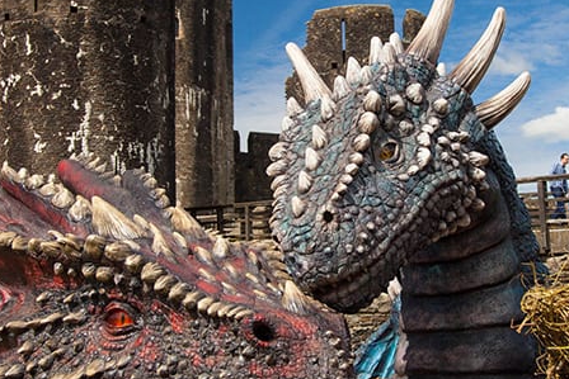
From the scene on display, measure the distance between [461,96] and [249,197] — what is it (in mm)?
23163

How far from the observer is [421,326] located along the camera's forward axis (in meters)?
4.30

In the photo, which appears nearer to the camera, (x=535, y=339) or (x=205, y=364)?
(x=205, y=364)

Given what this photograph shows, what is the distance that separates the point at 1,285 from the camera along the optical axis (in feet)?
13.0

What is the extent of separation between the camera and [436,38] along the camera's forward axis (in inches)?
166

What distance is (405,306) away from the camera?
441 centimetres

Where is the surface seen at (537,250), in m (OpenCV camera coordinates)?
(1.36, 0.33, 4.51)

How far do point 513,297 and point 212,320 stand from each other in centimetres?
159

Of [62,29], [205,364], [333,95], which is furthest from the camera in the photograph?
[62,29]

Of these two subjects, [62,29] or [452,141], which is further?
[62,29]

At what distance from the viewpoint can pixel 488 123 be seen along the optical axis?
4.27 meters

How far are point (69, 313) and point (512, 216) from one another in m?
2.25

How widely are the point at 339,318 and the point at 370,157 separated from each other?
712 mm

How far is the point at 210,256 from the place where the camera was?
3.89 m

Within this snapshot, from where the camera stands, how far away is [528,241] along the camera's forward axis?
14.5ft

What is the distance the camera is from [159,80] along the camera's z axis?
18071 millimetres

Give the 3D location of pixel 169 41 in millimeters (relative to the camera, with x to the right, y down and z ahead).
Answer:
(-2556, -3313, 18699)

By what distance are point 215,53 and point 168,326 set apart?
71.8ft

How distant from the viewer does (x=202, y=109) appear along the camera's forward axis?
24.0m

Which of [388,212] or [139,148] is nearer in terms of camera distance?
[388,212]

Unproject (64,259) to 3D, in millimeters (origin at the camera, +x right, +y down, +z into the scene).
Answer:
(-967, 306, 3726)

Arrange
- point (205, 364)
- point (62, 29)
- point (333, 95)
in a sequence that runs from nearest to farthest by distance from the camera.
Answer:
point (205, 364) < point (333, 95) < point (62, 29)

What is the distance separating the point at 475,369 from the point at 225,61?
72.9 ft
